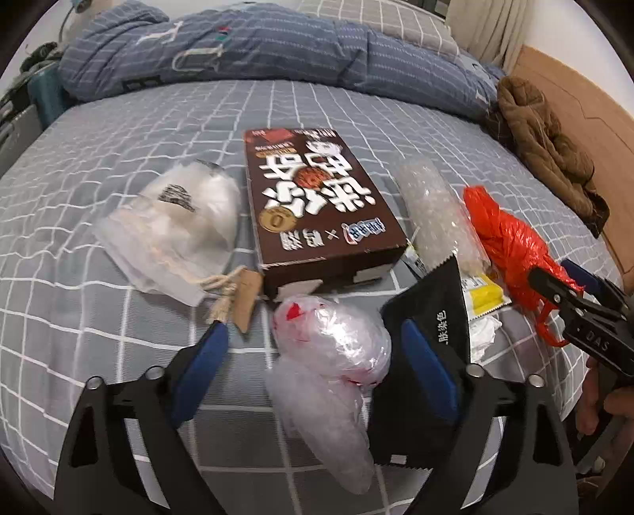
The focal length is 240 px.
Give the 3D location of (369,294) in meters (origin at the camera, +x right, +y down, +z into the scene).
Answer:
(0.039, 0.024, 0.169)

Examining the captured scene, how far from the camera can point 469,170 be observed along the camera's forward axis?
0.352 metres

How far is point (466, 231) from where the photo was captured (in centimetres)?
17.7

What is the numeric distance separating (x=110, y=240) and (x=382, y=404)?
0.193 m

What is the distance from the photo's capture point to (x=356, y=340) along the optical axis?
100 mm

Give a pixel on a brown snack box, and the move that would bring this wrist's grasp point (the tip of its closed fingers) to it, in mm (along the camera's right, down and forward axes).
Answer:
[312,202], offset (-1, -71, 20)

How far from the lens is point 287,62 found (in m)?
0.479

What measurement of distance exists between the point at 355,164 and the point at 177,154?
0.209m

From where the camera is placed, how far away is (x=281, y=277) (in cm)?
12.9

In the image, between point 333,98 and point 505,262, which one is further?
point 333,98

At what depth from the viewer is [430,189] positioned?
196 millimetres

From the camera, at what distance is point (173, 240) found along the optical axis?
5.45 inches

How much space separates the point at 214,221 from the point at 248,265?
0.040m

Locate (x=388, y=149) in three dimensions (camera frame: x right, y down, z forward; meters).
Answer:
(0.110, -0.166, 0.326)

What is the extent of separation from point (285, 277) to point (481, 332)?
12.3 centimetres

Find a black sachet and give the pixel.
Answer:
[431,312]

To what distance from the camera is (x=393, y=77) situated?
0.531m

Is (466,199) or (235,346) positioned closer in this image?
(235,346)

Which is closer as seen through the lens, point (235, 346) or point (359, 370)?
point (359, 370)

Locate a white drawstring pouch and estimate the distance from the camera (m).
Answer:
[174, 226], 0.139 m
